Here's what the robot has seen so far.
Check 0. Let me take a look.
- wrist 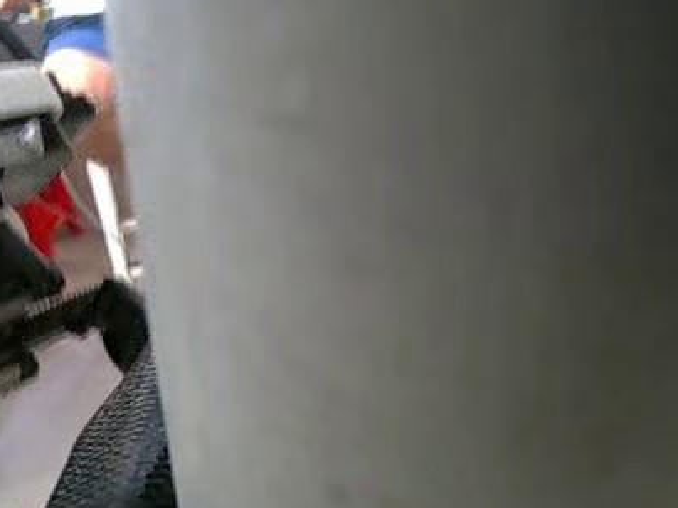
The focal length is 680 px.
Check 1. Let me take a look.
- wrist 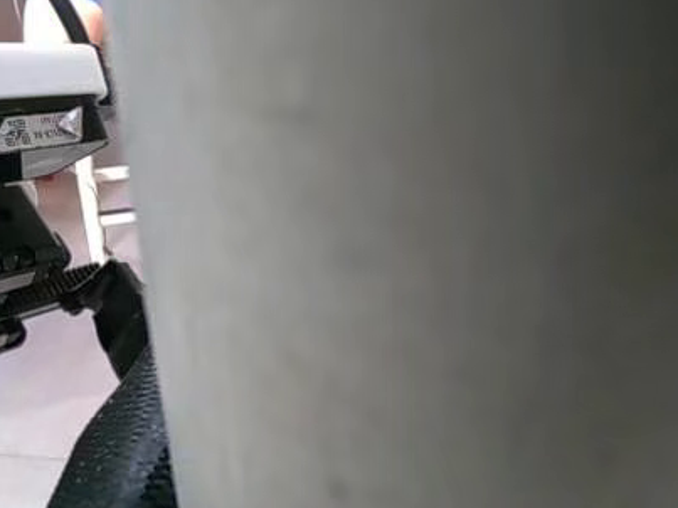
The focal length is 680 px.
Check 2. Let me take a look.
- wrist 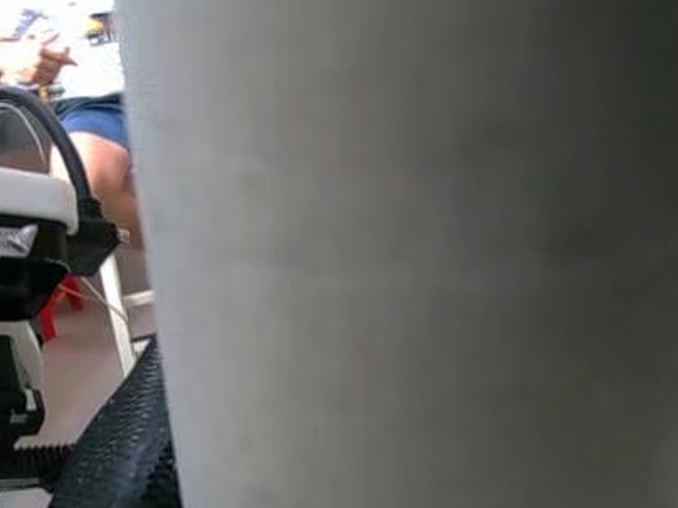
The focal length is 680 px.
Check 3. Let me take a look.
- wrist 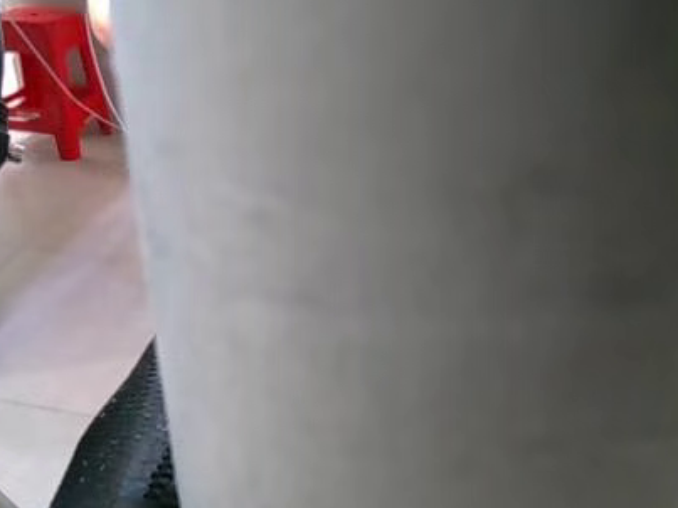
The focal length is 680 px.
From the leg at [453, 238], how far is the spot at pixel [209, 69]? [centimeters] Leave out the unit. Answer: 2.0
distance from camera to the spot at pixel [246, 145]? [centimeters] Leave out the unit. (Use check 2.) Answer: 4.4
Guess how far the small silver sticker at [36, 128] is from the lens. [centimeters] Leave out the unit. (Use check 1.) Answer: 15.1
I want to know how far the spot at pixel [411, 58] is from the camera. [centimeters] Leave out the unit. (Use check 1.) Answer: 4.5
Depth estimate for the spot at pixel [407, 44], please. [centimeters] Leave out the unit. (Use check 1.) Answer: 4.4
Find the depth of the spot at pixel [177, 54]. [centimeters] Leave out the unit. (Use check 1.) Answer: 5.0
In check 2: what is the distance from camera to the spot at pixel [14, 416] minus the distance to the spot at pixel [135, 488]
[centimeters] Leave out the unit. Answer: 11.9
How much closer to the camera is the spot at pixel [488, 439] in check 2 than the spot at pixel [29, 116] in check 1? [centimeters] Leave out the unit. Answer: 10.1
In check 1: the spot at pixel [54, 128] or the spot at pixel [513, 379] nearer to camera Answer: spot at pixel [513, 379]
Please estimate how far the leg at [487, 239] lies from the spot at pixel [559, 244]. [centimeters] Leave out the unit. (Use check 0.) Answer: 0.5
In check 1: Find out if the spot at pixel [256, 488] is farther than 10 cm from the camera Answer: nope
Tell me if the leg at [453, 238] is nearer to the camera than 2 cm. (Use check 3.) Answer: nope
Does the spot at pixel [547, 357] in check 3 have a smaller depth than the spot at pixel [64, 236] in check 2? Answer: yep
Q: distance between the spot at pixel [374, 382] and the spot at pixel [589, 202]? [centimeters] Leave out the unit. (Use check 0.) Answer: 2.0
